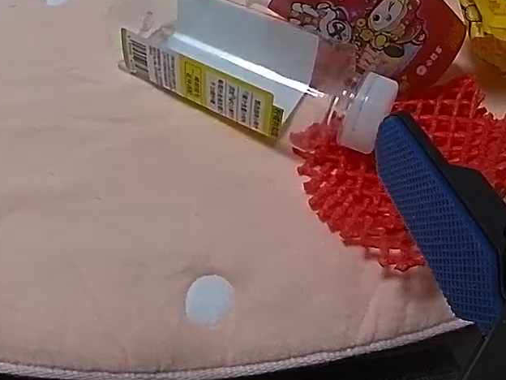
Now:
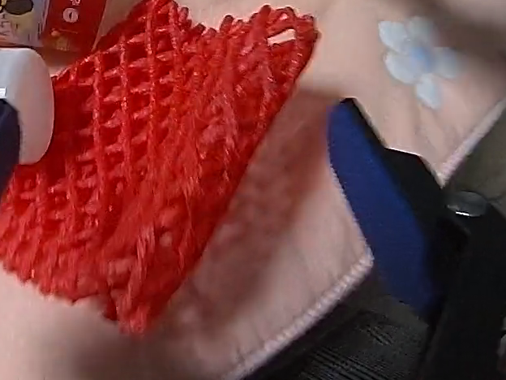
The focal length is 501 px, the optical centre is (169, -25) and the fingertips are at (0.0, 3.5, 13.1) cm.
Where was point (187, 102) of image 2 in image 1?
[471, 153]
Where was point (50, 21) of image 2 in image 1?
[406, 69]
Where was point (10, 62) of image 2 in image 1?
[391, 88]
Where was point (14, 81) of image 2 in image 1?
[388, 100]
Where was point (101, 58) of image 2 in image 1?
[422, 105]
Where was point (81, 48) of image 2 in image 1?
[412, 93]
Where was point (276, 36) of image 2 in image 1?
out of view
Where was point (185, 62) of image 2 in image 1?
[474, 128]
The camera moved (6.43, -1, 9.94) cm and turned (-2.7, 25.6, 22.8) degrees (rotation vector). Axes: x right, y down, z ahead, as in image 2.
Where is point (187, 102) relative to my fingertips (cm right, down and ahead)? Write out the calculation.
Same point in image 1: (471, 153)
Lens distortion: significant, but it mostly cancels in the depth
Corrected for the turn = (471, 153) rotated by (2.7, -25.6, -22.8) degrees = (252, 33)
Parallax in y = 33 - 102 = -69 px
Pixels from centre = 33 - (-25) = 58 px
Depth = (focal length · move down - pixels from centre · move ahead) / parallax = (501 · (-1) - 58 · 9.94) / (-69) = (-501 - 576.52) / (-69) = -1077.52 / (-69) = 15.6 cm
Right of the camera = (x - centre x) · depth / focal length = (187 - 169) · 15.6 / 501 = 0.6 cm
Down from the camera = (y - centre y) · depth / focal length = (102 - (-25)) · 15.6 / 501 = 4.0 cm
From the fingertips = (right, down, depth) - fingertips = (0.6, 4.0, 15.6) - (0.0, 3.5, 13.1) = (0.6, 0.5, 2.5) cm
Between the fingers? no
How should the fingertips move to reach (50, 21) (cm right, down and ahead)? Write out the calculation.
Same point in image 1: (406, 69)
Lens distortion: too large to triangulate
Depth by eye ≈ 18.5 cm
Right of the camera = (x - centre x) · depth / focal length = (50 - 169) · 18.5 / 501 = -4.4 cm
Down from the camera = (y - centre y) · depth / focal length = (21 - (-25)) · 18.5 / 501 = 1.7 cm
From the fingertips = (right, down, depth) - fingertips = (-4.4, 1.7, 18.5) - (0.0, 3.5, 13.1) = (-4.4, -1.8, 5.4) cm
Between the fingers? no
